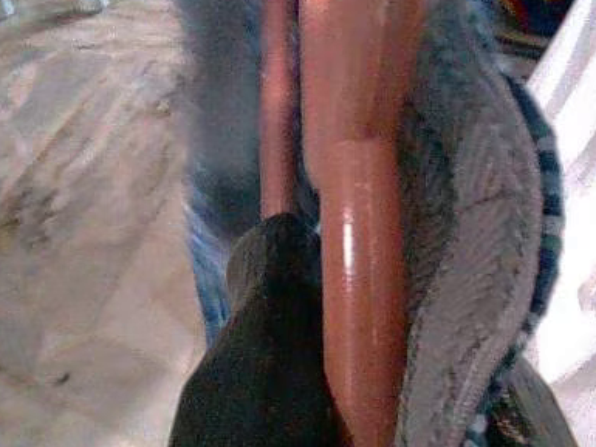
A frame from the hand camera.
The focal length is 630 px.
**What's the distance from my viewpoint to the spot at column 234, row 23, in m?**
Around 0.107 m.

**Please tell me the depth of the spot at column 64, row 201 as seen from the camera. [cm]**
Estimated at 121.7 cm.

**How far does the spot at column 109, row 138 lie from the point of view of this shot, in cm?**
137.2 cm, roughly.

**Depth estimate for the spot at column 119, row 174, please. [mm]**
About 1287 mm.

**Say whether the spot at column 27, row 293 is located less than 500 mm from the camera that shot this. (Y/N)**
N

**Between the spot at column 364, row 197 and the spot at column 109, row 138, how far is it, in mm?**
About 1388 mm apart.

